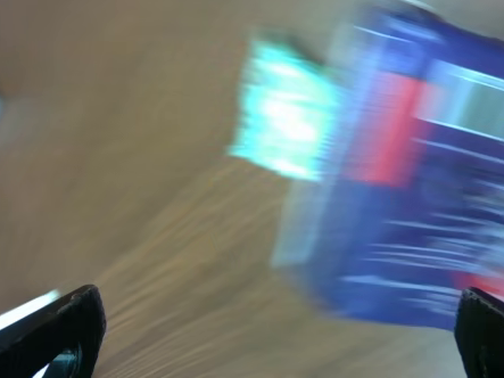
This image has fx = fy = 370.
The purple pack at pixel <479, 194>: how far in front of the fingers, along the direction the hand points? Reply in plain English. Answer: Along the gripper's pointing direction, the purple pack at pixel <479, 194> lies ahead of the fingertips by 104 millimetres.
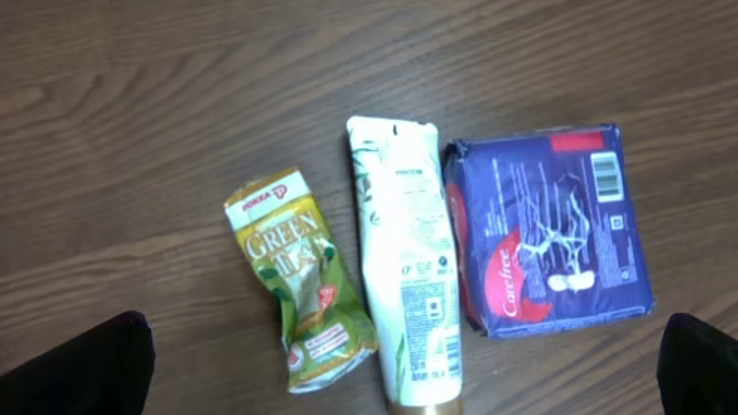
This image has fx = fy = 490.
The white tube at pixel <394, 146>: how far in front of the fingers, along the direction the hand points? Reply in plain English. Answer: Along the gripper's pointing direction, the white tube at pixel <394, 146> lies ahead of the fingertips by 234 millimetres.
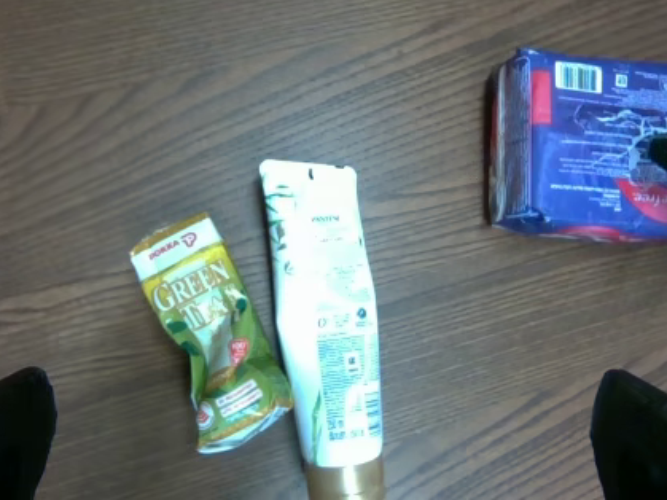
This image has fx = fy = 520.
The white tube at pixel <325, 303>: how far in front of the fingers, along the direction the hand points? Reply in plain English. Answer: Along the gripper's pointing direction, the white tube at pixel <325, 303> lies ahead of the fingertips by 190 millimetres.
